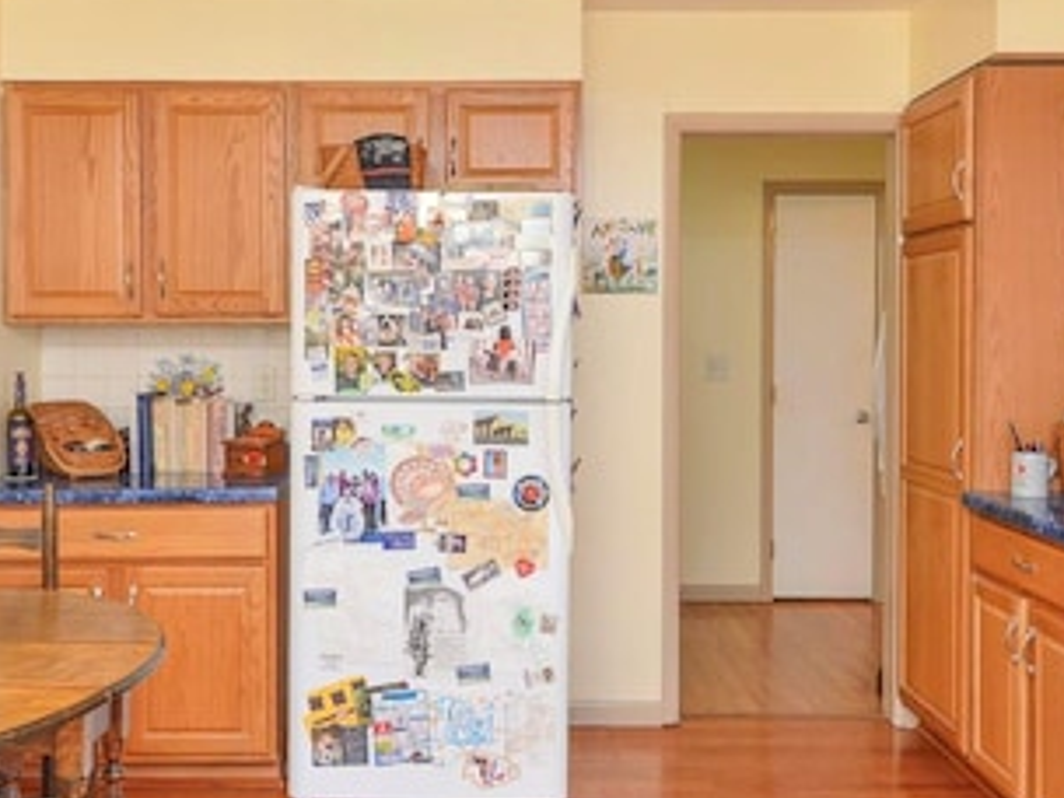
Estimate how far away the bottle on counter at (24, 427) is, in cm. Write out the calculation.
Opposite edges: (17, 371), (23, 482)
Physical size ≈ 32.4 cm
Size in pixels = √((23 - 17)² + (482 - 371)²) = 111 px
Focal length ≈ 1390 px
Depth = focal length · physical size / size in pixels = 1390 · 32.4 / 111 = 405.7 cm
